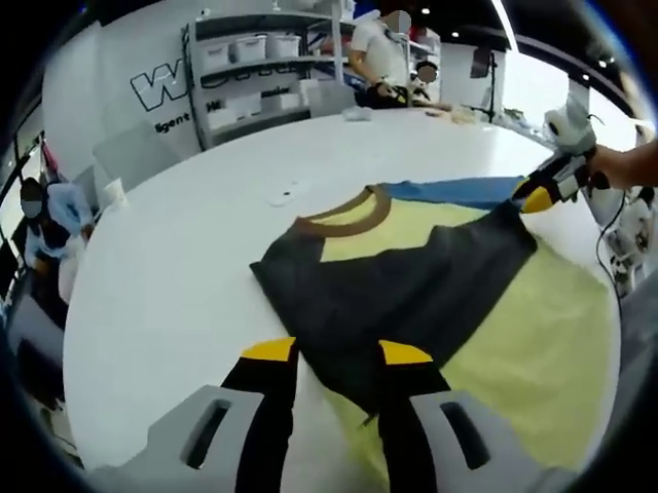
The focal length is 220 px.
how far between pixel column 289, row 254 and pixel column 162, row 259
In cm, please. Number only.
18.9

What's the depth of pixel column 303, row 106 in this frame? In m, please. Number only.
1.904

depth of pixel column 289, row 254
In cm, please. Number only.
21.8

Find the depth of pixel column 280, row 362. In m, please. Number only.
0.085

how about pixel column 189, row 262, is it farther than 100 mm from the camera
Yes.

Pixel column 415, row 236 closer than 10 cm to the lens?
No.

